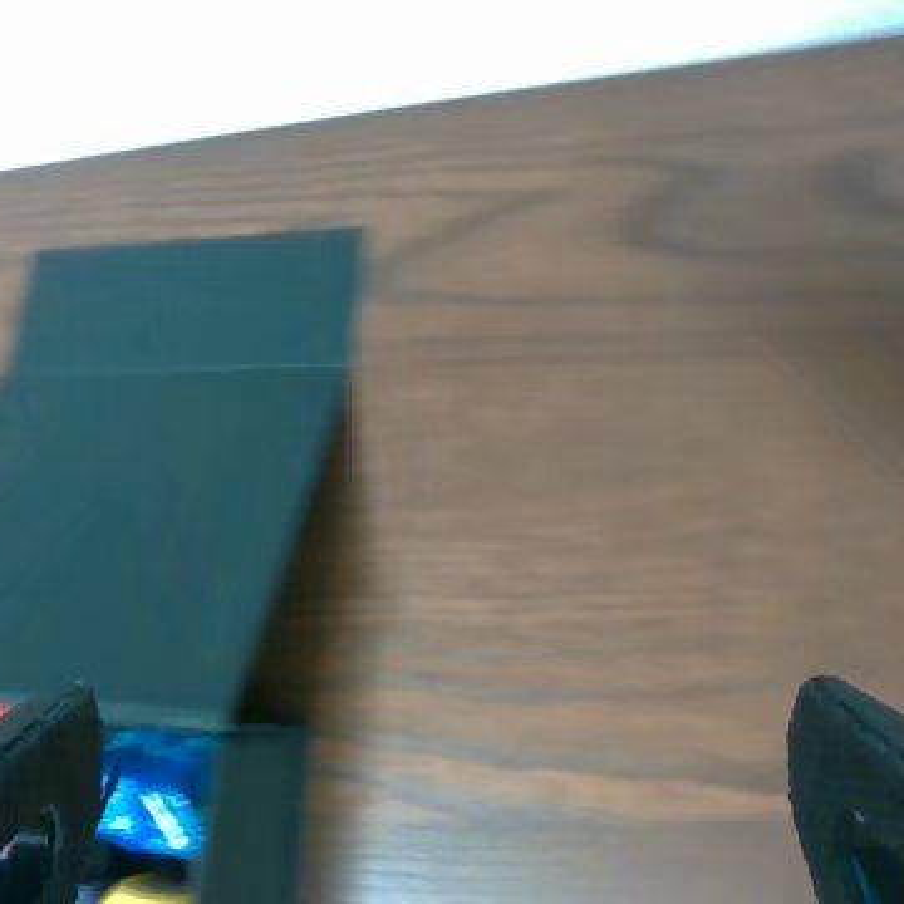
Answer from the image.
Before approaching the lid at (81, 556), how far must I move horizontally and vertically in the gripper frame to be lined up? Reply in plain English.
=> In the end effector's frame, pointing the fingers straight at the lid at (81, 556) calls for a shift of 148 millimetres left and 110 millimetres down.
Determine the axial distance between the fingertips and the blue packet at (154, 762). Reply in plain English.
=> The along-axis distance from the fingertips to the blue packet at (154, 762) works out to 168 millimetres.
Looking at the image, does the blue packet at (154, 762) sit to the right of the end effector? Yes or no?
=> no
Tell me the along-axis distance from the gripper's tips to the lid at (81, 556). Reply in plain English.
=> The axial distance from the jaws to the lid at (81, 556) is 216 millimetres.
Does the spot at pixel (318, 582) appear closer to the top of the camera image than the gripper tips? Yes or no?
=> Yes.
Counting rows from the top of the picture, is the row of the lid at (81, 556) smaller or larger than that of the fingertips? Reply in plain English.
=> The row number is smaller for the lid at (81, 556).
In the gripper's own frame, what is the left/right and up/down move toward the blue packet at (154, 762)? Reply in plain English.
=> Aligning the claw with the blue packet at (154, 762) in the tool frame takes 112 millimetres left and 175 millimetres down.
